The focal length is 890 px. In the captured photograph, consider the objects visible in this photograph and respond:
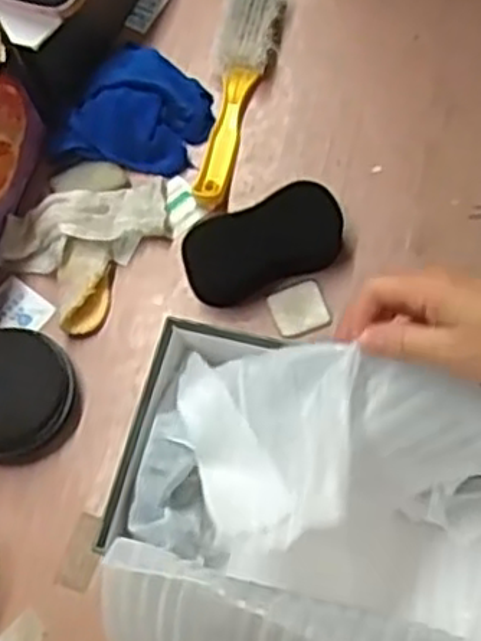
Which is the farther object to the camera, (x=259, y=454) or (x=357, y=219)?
(x=357, y=219)

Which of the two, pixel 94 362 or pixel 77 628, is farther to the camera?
pixel 94 362

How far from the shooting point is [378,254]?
0.711 m

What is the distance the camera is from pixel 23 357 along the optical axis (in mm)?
673

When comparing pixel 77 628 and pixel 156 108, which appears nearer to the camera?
pixel 77 628

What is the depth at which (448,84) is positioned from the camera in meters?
0.757

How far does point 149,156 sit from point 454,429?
351mm

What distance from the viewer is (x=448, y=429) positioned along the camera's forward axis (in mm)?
549

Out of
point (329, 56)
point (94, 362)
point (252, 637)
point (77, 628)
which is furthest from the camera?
point (329, 56)

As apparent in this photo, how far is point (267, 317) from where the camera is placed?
0.699 metres

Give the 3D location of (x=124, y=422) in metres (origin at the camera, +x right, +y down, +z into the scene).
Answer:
(-0.086, 0.075, 0.683)

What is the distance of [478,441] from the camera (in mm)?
553

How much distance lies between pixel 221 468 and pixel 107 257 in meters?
0.236

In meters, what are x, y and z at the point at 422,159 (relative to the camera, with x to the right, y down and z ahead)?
(0.153, -0.135, 0.733)

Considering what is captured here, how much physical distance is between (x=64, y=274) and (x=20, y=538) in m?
0.195

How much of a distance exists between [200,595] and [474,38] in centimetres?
52.7

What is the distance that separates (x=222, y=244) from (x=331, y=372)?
0.641ft

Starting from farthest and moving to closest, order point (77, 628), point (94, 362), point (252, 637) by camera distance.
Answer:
point (94, 362), point (77, 628), point (252, 637)

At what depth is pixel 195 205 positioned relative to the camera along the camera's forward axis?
72.8 cm

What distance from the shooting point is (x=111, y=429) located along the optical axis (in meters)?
0.682

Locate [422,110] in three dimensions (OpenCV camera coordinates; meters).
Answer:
(0.157, -0.181, 0.751)

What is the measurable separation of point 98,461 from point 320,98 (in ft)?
1.160

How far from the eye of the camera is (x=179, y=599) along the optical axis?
1.743ft
